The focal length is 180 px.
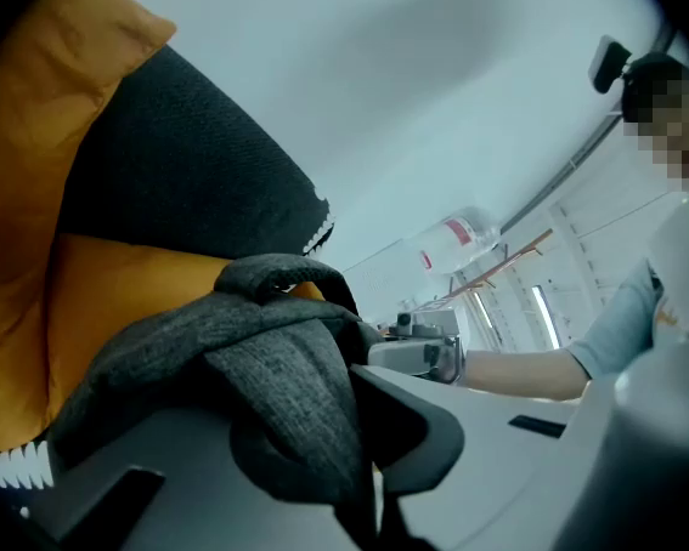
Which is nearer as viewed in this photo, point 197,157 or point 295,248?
point 197,157

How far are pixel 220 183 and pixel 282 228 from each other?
0.143 meters

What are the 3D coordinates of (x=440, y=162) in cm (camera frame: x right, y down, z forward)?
(29.6, -34.7, 47.4)

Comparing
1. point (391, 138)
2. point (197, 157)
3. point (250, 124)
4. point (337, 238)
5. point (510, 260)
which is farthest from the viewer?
point (510, 260)

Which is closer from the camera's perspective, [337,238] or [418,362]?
[418,362]

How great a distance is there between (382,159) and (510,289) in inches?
175.37

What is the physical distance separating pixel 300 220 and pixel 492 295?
5.488 meters

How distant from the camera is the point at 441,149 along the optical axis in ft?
1.385

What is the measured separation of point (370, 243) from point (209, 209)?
688 millimetres

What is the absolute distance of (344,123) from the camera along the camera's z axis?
266 millimetres

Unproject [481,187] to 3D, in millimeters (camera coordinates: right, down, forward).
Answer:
(713, -453, 772)

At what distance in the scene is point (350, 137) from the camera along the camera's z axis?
0.301 m

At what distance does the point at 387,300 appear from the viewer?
96.4 centimetres

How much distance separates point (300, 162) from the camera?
306mm

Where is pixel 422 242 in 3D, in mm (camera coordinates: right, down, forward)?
(420, -180, 944)

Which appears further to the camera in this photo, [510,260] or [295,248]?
[510,260]

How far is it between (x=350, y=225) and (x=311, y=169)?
0.285 metres

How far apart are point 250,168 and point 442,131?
456 mm

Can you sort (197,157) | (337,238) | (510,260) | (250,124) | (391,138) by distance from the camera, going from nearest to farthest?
(197,157), (250,124), (391,138), (337,238), (510,260)

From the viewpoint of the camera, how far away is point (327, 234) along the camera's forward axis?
44.0cm

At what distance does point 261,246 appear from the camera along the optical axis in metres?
0.313

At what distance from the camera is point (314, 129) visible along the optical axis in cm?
25.6

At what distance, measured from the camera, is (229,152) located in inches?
6.80
